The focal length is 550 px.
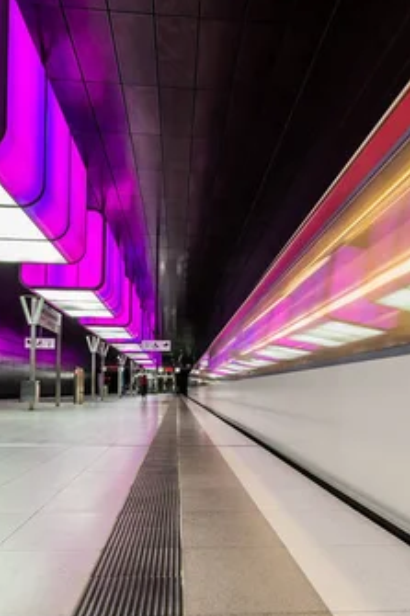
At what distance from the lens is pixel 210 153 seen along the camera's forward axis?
974 centimetres

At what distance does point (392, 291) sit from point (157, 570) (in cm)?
226

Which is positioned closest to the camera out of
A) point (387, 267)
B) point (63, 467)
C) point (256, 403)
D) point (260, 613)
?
point (260, 613)

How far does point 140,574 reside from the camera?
2.60 m

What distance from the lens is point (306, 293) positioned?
5.97 meters

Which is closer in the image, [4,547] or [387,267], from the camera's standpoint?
[4,547]

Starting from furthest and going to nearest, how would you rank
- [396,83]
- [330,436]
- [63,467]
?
1. [396,83]
2. [63,467]
3. [330,436]

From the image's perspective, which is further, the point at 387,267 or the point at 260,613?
the point at 387,267

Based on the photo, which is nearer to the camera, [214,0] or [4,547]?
[4,547]

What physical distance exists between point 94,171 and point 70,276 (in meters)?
2.72

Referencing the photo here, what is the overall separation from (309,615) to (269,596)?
0.25m

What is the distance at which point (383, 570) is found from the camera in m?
2.55

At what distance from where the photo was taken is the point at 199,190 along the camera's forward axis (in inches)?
455

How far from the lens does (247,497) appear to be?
4.51 metres

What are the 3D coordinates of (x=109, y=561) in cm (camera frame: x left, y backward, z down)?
(51, -279, 135)

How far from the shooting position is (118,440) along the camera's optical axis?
378 inches

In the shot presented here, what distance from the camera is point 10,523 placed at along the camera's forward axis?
3.54 m

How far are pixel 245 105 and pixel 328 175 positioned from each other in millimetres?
3363

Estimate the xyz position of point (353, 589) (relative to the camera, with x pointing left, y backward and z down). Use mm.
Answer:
(-675, -2332, 1276)

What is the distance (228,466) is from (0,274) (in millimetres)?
23006

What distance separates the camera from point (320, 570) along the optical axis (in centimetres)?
259

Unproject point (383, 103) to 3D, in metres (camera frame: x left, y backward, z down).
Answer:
(-2.51, -8.09, -2.81)

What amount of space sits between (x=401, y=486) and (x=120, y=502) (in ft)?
7.31
